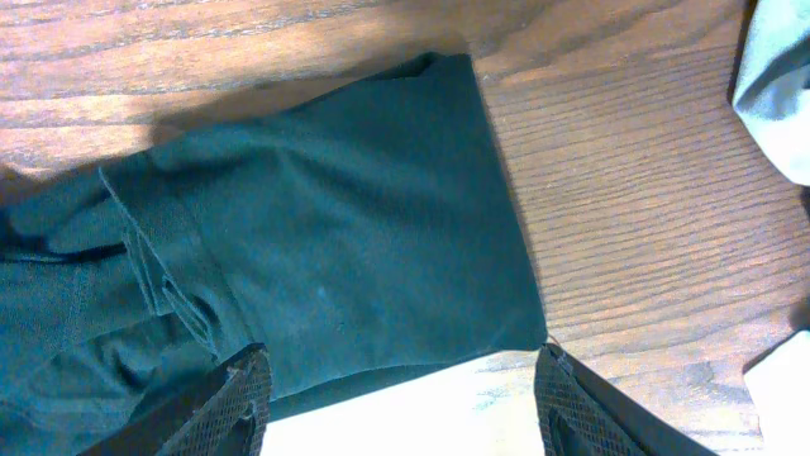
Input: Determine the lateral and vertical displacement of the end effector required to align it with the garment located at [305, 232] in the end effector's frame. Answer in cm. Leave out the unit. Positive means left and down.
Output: (5.2, 2.3)
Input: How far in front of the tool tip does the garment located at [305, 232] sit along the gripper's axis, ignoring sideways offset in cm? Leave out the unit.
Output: 12.7
